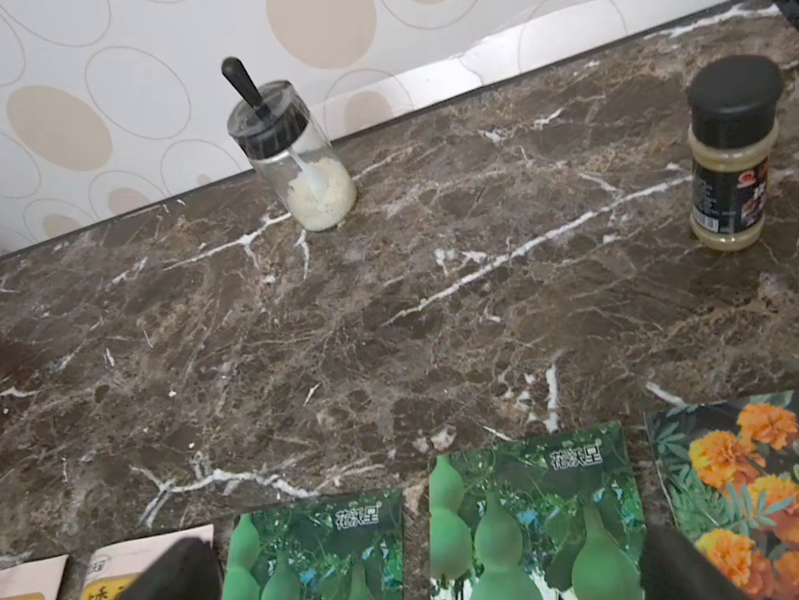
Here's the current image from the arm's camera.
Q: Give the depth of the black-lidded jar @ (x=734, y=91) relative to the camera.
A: About 0.244 m.
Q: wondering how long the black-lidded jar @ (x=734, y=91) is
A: That's around 0.107 m.
